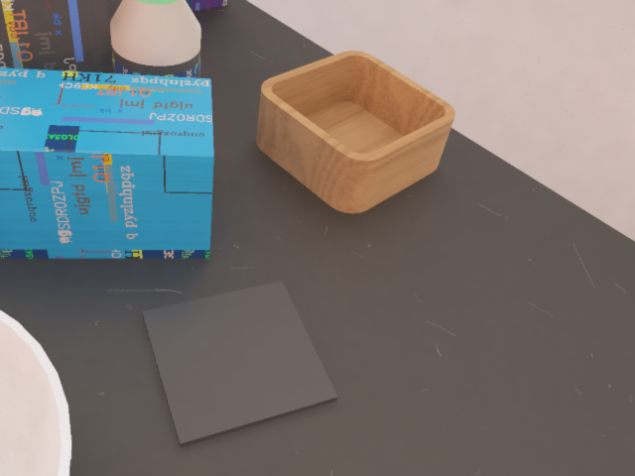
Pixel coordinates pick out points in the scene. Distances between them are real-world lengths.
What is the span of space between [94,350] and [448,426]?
0.168 metres

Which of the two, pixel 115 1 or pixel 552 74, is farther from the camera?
pixel 552 74

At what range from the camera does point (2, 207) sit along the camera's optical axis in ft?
1.017

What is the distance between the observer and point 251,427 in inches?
11.32

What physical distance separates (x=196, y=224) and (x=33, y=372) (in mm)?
119

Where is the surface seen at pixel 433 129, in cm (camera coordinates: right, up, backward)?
(7.1, 6.7, -40.2)

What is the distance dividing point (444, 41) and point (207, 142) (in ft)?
1.646

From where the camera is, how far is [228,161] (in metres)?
0.416

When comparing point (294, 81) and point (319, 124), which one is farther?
point (319, 124)

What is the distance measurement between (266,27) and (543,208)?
0.275 meters

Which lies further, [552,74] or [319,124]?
[552,74]

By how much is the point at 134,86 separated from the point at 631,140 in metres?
0.503

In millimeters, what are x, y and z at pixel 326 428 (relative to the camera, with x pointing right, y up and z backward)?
(4, -86, -292)

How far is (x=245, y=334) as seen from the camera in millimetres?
318

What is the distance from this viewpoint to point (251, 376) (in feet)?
0.991

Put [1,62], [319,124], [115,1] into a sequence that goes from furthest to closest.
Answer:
[115,1], [319,124], [1,62]

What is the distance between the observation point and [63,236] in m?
0.328

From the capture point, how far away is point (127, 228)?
0.330 meters

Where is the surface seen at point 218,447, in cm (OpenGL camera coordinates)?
(-4.2, -9.0, -27.9)

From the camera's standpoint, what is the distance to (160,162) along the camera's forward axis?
11.95 inches

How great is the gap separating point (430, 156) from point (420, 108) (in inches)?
1.51

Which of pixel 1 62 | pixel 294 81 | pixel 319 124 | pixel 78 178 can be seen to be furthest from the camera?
pixel 319 124

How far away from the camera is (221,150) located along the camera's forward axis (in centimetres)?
42.3
